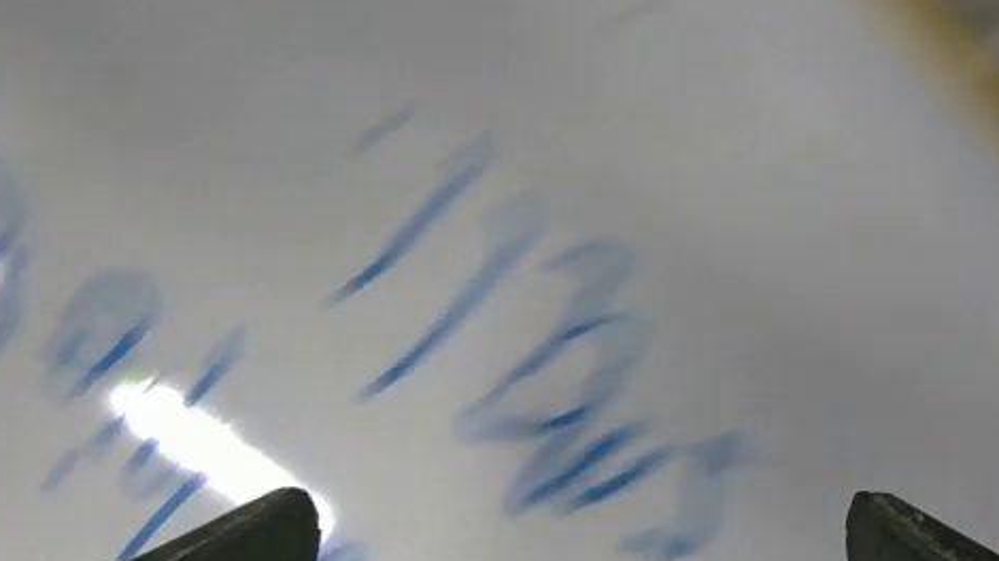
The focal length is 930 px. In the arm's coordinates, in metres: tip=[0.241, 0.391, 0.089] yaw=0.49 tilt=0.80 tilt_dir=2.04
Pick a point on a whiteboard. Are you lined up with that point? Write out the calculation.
Whiteboard: pixel (447, 205)
Where the gripper would land if lowered vertically: (590, 452)
Gap right in the image ≈ -0.034 m
Gap up in the image ≈ 0.059 m
Image right, in the arm's axes = (cos(yaw), sin(yaw)) = (cos(0.49), sin(0.49)) = (0.882, 0.471)
Image up, in the arm's axes = (-sin(yaw), cos(yaw)) = (-0.471, 0.882)
Move = gap right × image right + gap up × image up = -0.034 × (0.882, 0.471) + 0.059 × (-0.471, 0.882) = (-0.058, 0.036) m
Goal = tip + move = (0.241, 0.391) + (-0.058, 0.036) = (0.183, 0.427) m
Length of the move = √((-0.058)² + 0.036²) = 0.068 m
Lined up (within 0.02 m)? 0.068 ≥ 0.02, so no
